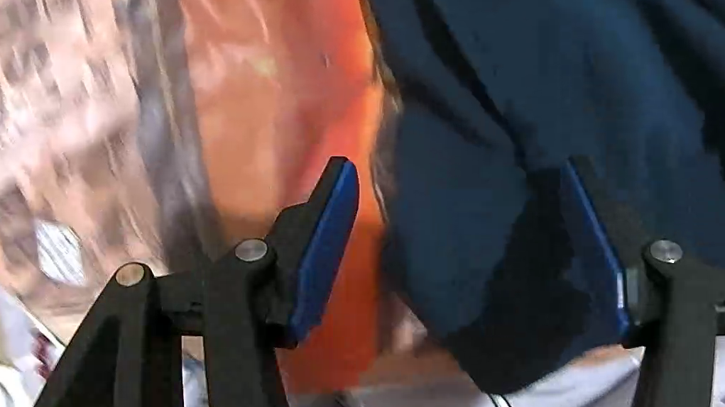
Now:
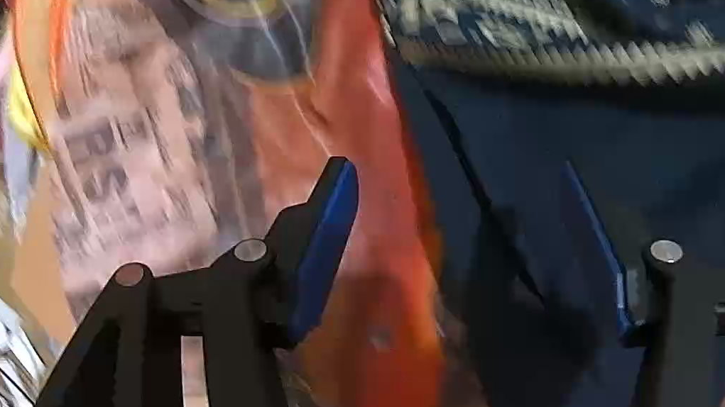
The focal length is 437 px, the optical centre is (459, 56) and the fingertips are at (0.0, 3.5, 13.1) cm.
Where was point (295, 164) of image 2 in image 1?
[224, 29]
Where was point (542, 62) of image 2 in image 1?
out of view
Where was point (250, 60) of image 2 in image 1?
out of view
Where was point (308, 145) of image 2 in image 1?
[239, 9]
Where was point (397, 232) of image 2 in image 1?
[335, 97]
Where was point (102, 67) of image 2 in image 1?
out of view
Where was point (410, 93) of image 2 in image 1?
out of view
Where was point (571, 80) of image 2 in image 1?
out of view
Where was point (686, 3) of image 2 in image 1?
out of view
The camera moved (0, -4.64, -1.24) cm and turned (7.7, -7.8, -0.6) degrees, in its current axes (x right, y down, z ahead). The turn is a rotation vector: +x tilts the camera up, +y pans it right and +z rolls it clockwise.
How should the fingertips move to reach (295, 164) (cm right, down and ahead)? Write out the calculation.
Same point in image 1: (224, 29)
Lens distortion: too large to triangulate
Depth ≈ 21.5 cm
Right of the camera ≈ -8.7 cm
Down from the camera ≈ 5.7 cm
From the fingertips = (right, down, depth) − fingertips = (-8.7, 5.7, 21.5) − (0.0, 3.5, 13.1) = (-8.7, 2.2, 8.4) cm
Would closing now pinch that exact spot? no
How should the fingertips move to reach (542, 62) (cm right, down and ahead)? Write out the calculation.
Same point in image 1: out of view, so can't triangulate
Depth ≈ 17.6 cm
Right of the camera = (x − centre x) × depth / focal length = (542 − 459) × 17.6 / 437 = 3.3 cm
Down from the camera = (y − centre y) × depth / focal length = (62 − 56) × 17.6 / 437 = 0.2 cm
From the fingertips = (right, down, depth) − fingertips = (3.3, 0.2, 17.6) − (0.0, 3.5, 13.1) = (3.3, -3.3, 4.5) cm
Would closing now pinch that exact spot? no
